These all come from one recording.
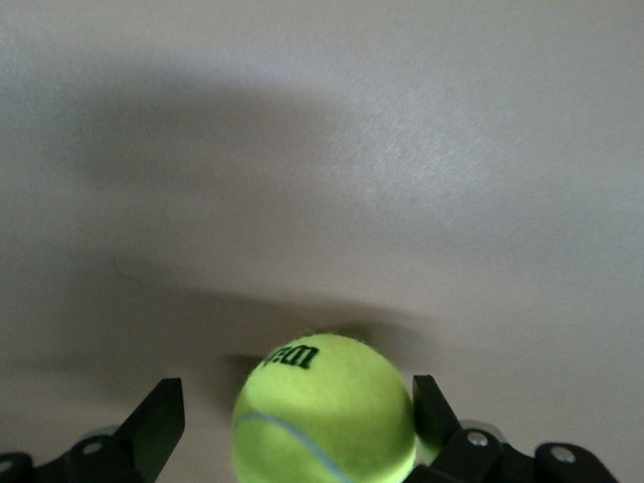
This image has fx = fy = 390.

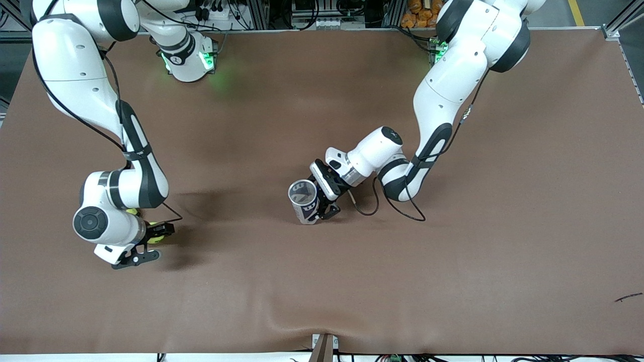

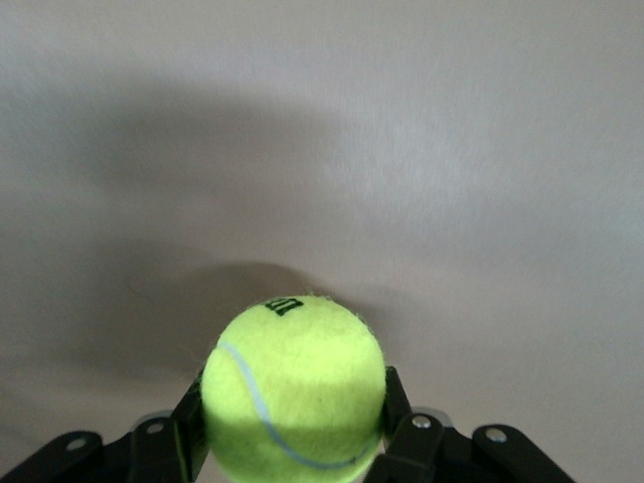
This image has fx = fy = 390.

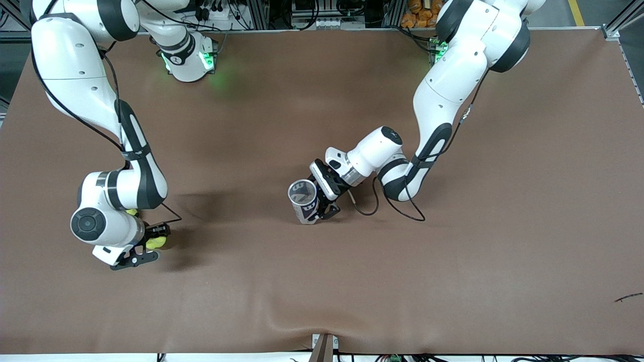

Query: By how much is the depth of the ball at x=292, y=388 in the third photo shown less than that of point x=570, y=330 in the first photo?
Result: 2.3 inches
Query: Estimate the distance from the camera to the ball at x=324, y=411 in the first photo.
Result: 4.9 inches
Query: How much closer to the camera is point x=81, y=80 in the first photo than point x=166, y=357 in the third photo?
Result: 1.7 inches
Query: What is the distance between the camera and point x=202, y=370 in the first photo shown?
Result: 6.6 inches
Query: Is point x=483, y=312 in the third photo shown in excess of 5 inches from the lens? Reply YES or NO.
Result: YES
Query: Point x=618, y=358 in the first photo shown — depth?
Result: 7.4 inches
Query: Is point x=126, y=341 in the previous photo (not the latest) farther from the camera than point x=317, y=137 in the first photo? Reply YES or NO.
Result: YES
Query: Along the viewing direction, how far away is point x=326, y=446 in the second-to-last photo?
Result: 4.8 inches
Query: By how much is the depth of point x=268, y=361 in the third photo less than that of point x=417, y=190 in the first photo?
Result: 1.2 inches
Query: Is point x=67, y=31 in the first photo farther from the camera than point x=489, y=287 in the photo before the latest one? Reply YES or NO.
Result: NO
